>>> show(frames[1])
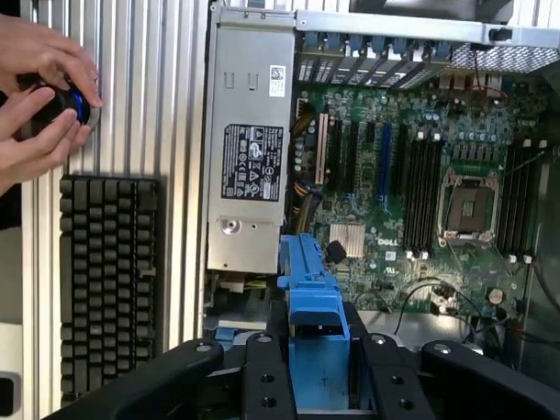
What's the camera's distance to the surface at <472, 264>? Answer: 18.7 in
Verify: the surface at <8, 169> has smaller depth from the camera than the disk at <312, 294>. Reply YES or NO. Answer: NO
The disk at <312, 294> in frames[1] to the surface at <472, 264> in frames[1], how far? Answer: 16.9 in
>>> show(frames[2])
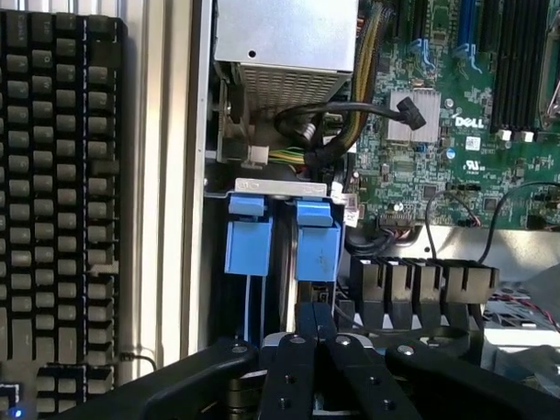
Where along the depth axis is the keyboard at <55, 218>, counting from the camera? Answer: 11.6 in
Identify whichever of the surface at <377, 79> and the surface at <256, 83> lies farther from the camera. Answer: the surface at <377, 79>
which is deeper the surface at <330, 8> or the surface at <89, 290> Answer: the surface at <89, 290>
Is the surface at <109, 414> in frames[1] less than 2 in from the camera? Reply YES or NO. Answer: NO
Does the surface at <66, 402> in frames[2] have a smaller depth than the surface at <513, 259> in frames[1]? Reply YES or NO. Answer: YES
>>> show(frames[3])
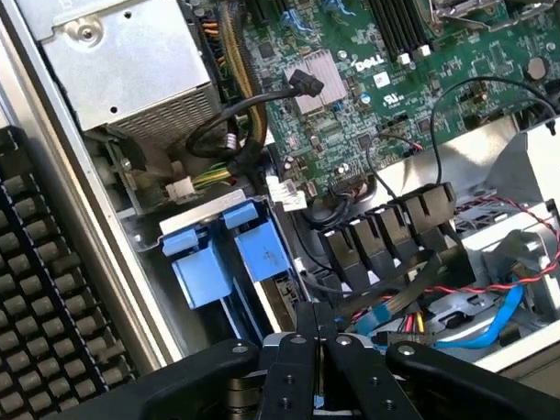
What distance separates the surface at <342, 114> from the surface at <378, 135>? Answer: 1.5 in
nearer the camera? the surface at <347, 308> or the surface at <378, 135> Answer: the surface at <347, 308>
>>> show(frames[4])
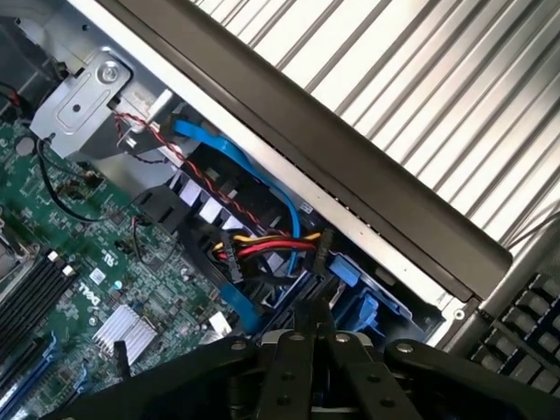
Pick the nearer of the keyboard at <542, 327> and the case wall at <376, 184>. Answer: the case wall
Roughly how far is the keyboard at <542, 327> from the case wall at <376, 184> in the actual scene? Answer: 9.4 in
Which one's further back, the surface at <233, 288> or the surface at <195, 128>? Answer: the surface at <195, 128>
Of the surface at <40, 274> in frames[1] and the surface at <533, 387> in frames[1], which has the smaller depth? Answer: the surface at <533, 387> in frames[1]
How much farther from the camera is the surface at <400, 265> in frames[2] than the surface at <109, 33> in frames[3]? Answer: 3.4 in
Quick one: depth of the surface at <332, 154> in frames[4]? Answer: 7.4 in
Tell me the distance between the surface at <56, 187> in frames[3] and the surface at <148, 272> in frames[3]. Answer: 7.9 in
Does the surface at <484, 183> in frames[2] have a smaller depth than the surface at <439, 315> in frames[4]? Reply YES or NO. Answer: NO
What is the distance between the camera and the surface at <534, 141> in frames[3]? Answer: 10.1 in
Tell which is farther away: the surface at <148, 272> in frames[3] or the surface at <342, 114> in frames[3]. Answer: the surface at <342, 114> in frames[3]
